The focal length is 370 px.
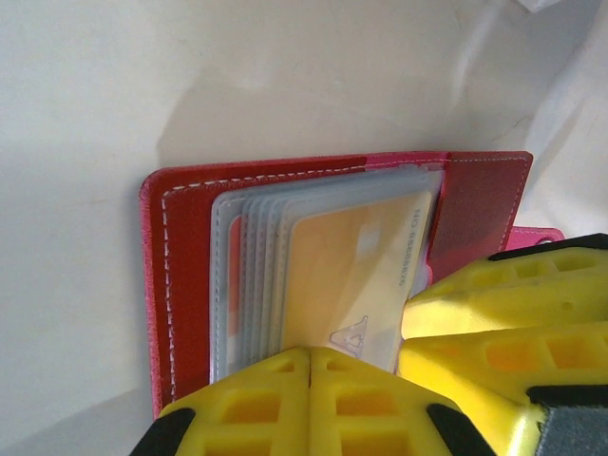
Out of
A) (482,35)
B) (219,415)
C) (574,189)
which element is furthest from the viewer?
(574,189)

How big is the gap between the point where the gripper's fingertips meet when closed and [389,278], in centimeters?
3.4

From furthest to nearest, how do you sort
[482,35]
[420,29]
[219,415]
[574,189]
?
[574,189], [482,35], [420,29], [219,415]

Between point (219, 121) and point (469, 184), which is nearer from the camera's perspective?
point (219, 121)

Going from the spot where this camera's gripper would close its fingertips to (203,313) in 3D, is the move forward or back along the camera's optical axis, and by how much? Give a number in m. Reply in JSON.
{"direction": "back", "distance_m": 0.019}

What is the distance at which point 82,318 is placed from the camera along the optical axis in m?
0.065

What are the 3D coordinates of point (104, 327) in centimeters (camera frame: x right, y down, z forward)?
(-3.7, 1.8, 6.8)

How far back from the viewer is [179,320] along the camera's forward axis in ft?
0.234

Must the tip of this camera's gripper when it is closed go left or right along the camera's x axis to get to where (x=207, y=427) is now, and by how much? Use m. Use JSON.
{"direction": "left", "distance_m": 0.017}

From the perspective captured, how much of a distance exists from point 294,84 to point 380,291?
6.1 cm

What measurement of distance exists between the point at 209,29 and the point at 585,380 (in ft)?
0.310

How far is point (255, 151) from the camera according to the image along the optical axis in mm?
78

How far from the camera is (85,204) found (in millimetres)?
59

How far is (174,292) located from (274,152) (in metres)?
0.035

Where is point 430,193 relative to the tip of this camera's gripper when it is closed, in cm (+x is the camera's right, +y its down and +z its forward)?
(3.8, -4.6, 2.4)

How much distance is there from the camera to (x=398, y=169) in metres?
0.104

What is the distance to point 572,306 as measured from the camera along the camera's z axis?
101 mm

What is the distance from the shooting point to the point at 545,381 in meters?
0.073

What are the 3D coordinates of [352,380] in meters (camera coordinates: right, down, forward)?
(0.010, 0.030, 0.073)

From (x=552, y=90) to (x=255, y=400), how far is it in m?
0.201

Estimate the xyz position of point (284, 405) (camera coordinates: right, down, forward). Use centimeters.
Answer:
(-0.3, 3.1, 6.5)

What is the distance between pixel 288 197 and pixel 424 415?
0.046 meters

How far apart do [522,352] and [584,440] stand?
2.0 cm

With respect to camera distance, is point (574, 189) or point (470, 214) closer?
point (470, 214)

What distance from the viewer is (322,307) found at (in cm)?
9.1

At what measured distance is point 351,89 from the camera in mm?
91
